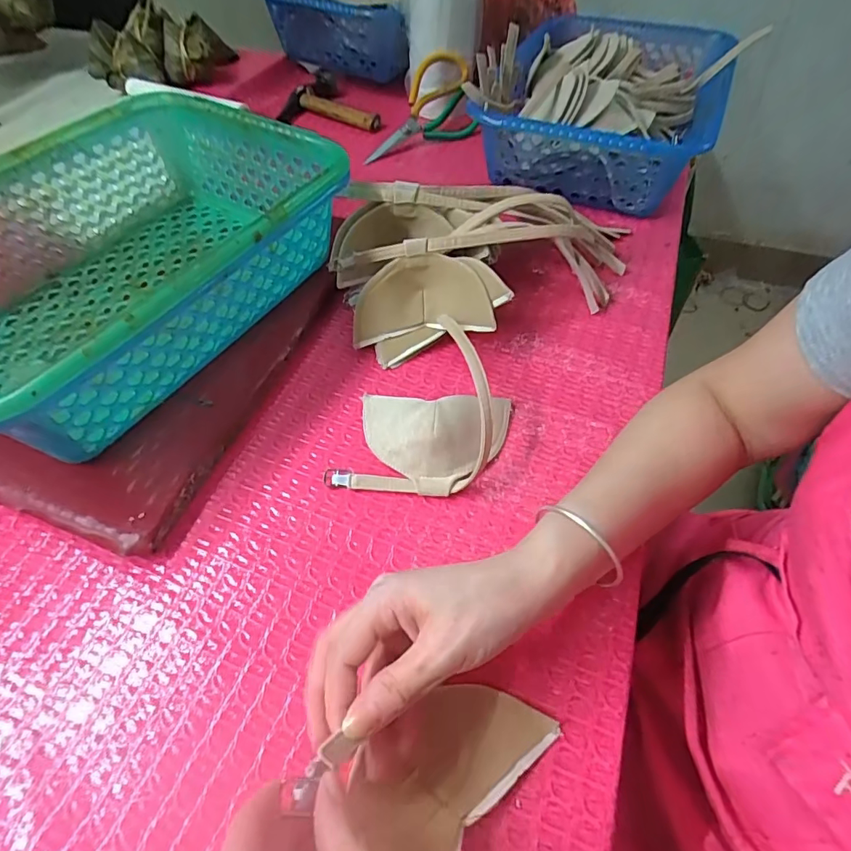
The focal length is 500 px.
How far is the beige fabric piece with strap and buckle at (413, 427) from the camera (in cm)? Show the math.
Edges: (471, 341), (328, 487)
Physical span: about 15.5 cm
Apparent span = sqrt((471 - 328)^2 + (487 - 341)^2) = 204 px
Depth = focal length * physical span / apparent span = 500 * 15.5 / 204 = 38.0 cm
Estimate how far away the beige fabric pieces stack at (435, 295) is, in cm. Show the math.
Edges: (353, 346), (511, 290)
Physical span: about 14.8 cm
Apparent span = sqrt((511 - 353)^2 + (346 - 290)^2) = 168 px
Depth = focal length * physical span / apparent span = 500 * 14.8 / 168 = 44.0 cm
